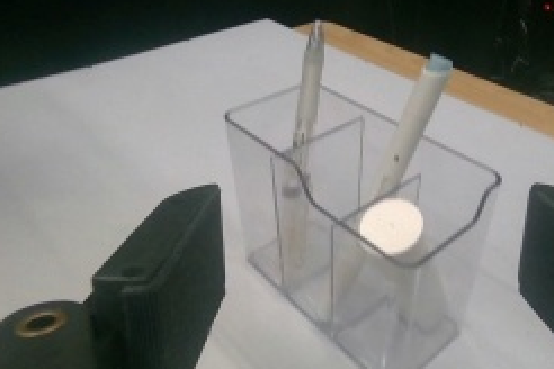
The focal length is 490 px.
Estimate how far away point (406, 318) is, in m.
0.203
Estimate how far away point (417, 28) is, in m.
1.665
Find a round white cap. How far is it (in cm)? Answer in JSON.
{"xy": [390, 228], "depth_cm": 20.2}
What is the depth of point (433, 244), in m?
0.249
